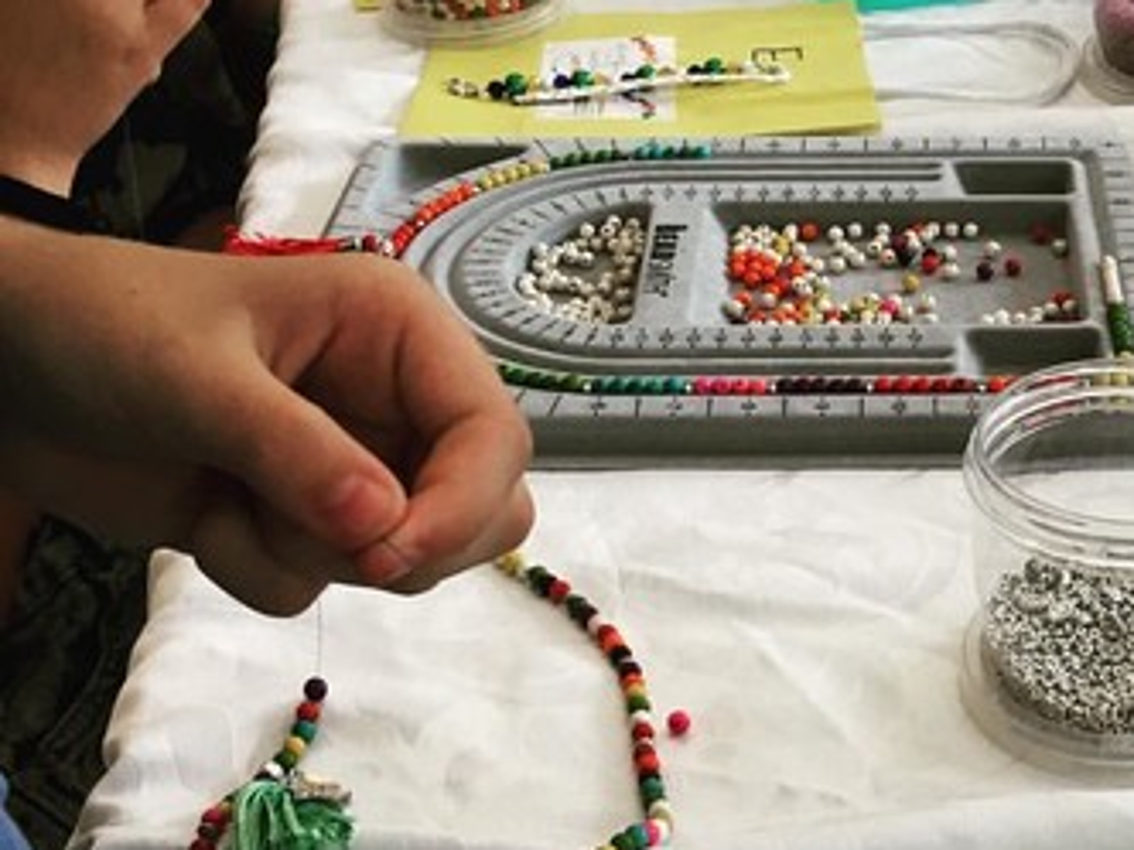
Q: What's the biggest dimension of the yellow paper card at pixel (664,104)?
A: approximately 5.3 inches
Q: Length of the straight line joining the plastic bead container at pixel (1125,561) and the yellow paper card at pixel (664,104)?
A: approximately 11.6 inches
Q: which one closer to camera, the yellow paper card at pixel (664,104) or the plastic bead container at pixel (1125,561)?
A: the plastic bead container
